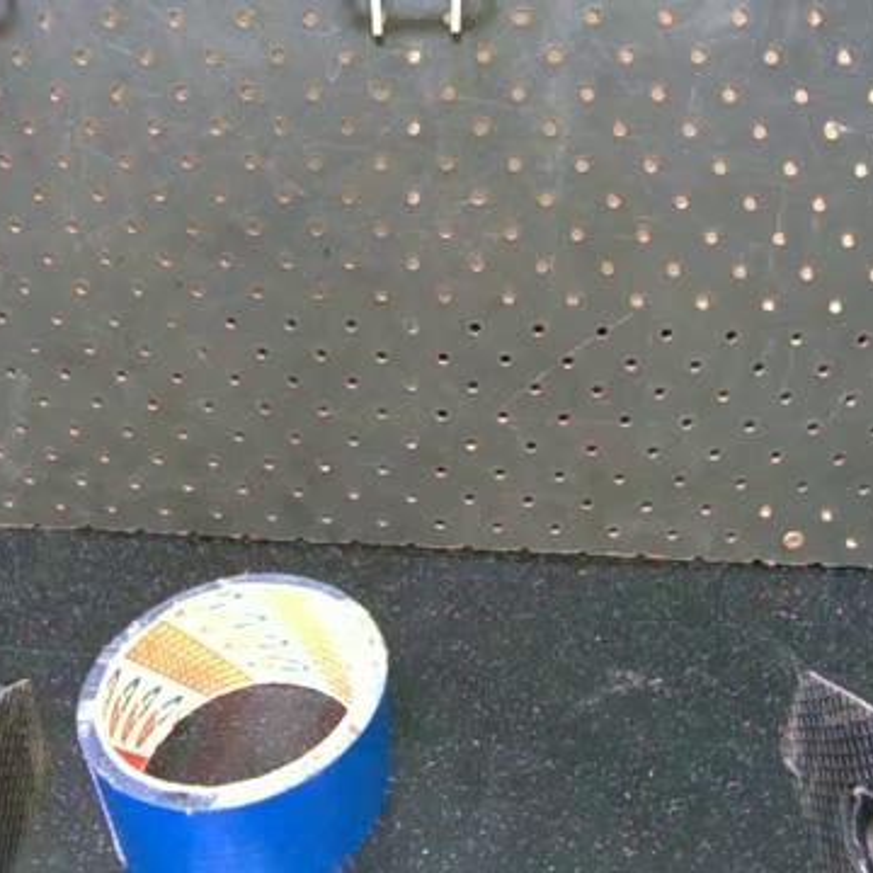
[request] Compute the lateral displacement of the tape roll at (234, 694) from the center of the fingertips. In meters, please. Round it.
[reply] left by 0.07 m
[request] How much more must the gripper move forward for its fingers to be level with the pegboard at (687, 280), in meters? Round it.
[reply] 0.23 m
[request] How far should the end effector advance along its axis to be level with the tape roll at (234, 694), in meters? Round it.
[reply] 0.14 m
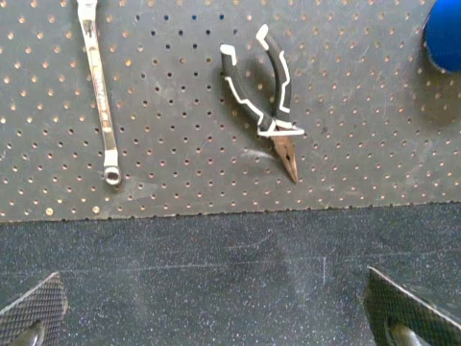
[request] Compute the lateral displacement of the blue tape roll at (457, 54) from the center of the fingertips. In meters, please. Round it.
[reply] right by 0.22 m
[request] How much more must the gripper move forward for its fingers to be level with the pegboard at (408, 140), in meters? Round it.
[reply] 0.27 m
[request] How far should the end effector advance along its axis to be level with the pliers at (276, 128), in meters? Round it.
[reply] 0.23 m
